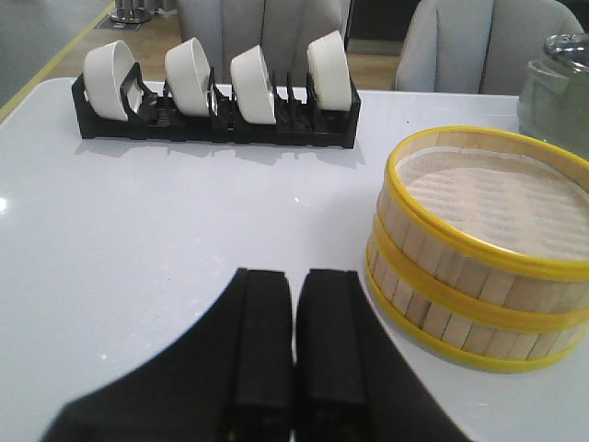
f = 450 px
Operator: Tell me the distance from the viewpoint to the spot at pixel (572,41). Give it in centimetres. Return JSON.
Robot: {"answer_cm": 72.2}
Operator: Please verify whether the lens is less than 56 centimetres from the spot at pixel (571,39). Return JSON.
Robot: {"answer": false}
Operator: Which one is closer up, the spot at pixel (370,328) or the spot at pixel (213,242)? Return JSON.
Robot: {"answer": "spot at pixel (370,328)"}
Operator: Find the depth of the spot at pixel (479,49). Give it in centimetres. Return JSON.
Robot: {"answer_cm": 104.5}
Operator: Quick one: depth of the spot at pixel (510,111) (centimetres)? Return JSON.
Robot: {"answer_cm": 86.2}
